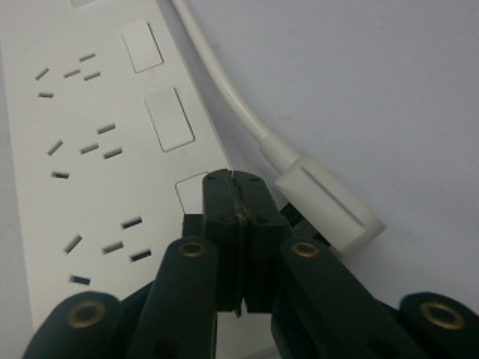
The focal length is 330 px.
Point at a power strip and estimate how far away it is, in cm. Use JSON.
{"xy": [117, 148], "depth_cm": 13.3}
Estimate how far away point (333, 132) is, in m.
0.149
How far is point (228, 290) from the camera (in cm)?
7.9
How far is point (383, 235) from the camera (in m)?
0.128
